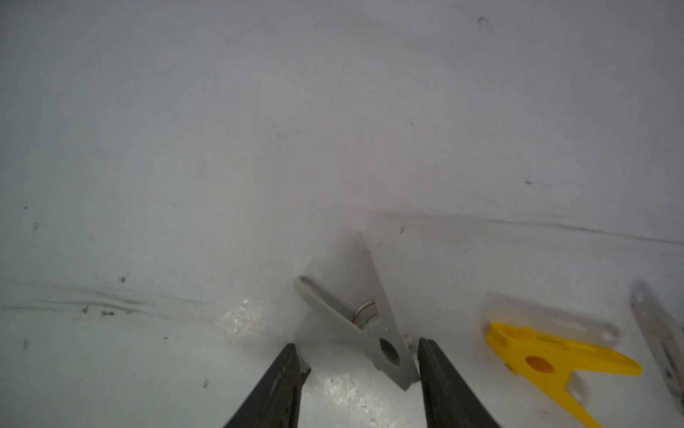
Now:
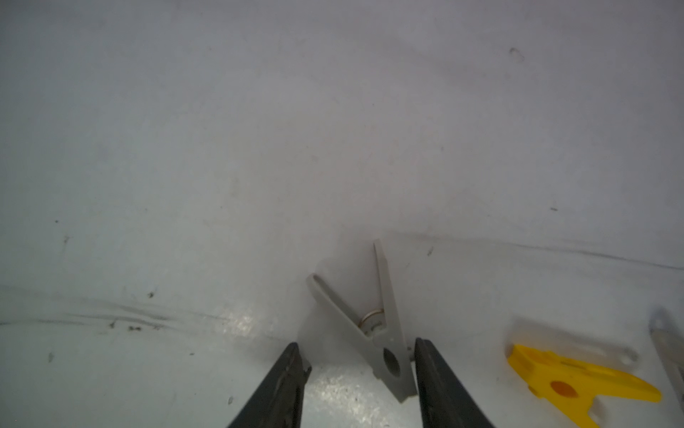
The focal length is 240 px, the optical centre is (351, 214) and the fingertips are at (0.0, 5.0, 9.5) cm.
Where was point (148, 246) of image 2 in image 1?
[118, 230]
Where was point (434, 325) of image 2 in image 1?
[411, 305]
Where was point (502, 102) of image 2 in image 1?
[472, 75]
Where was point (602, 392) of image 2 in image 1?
[580, 366]
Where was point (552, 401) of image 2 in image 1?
[528, 377]
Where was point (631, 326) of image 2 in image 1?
[611, 300]
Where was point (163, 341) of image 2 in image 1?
[136, 325]
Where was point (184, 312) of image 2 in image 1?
[156, 296]
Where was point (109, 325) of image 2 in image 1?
[82, 310]
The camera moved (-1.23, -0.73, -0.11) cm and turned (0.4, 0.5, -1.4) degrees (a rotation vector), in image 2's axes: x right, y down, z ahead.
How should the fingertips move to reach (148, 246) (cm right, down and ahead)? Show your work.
Match in image 1: (118, 230)
Lens distortion: small
Without the rotation = (118, 230) rotated by (-0.4, -0.5, 1.4) degrees = (113, 226)
Shift in x = 113 - 148 = -35 px
Pixels from centre = 113 - 351 = -238 px
Depth = (focal length · move right - pixels from centre · move ahead) / shift = (240 · (-1.23) - (-238) · (-0.11)) / (-35) = (-295.2 - 26.18) / (-35) = -321.38 / (-35) = 9.2 cm
Right of the camera = (x - centre x) · depth / focal length = (148 - 351) · 9.2 / 240 = -7.8 cm
Down from the camera = (y - centre y) · depth / focal length = (246 - 214) · 9.2 / 240 = 1.2 cm
Offset = (right, down, depth) - fingertips = (-7.8, 1.2, 9.2) - (0.0, 5.0, 9.5) = (-7.8, -3.8, -0.3) cm
Would the fingertips close on that exact spot? no
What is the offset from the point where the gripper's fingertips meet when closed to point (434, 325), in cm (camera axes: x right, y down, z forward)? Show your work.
Match in image 1: (411, 305)
Lens distortion: small
Without the rotation = (411, 305) rotated by (-0.4, -0.5, 1.4) degrees = (407, 308)
Shift in x = 407 - 434 = -27 px
Pixels from centre = 407 - 351 = 56 px
Depth = (focal length · move right - pixels from centre · move ahead) / shift = (240 · (-1.23) - 56 · (-0.11)) / (-27) = (-295.2 - (-6.16)) / (-27) = -289.04 / (-27) = 10.7 cm
Right of the camera ≈ 3.7 cm
Down from the camera ≈ 4.6 cm
Offset = (right, down, depth) - fingertips = (3.7, 4.6, 10.7) - (0.0, 5.0, 9.5) = (3.7, -0.4, 1.2) cm
Would the fingertips close on that exact spot? maybe
